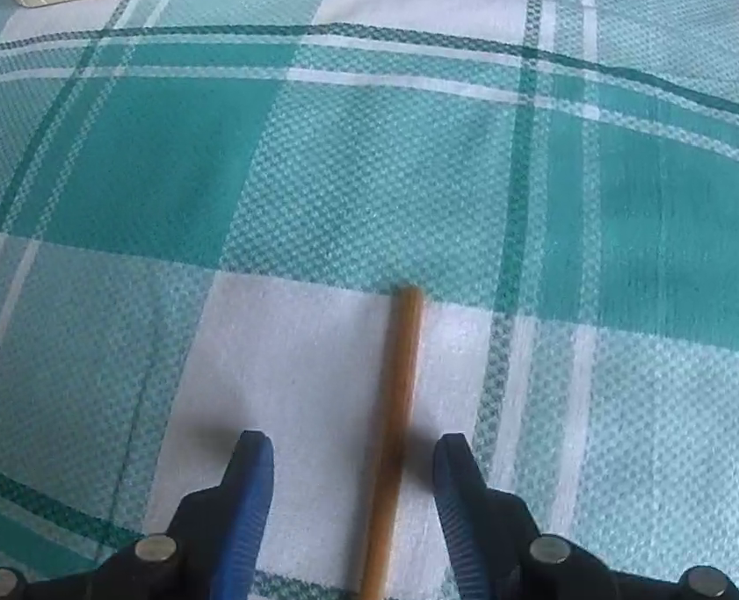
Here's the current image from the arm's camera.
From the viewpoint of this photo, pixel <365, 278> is 14.4 cm away.
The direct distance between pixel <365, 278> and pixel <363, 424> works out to 3.9 cm.
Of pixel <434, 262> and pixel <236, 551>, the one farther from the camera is pixel <434, 262>.
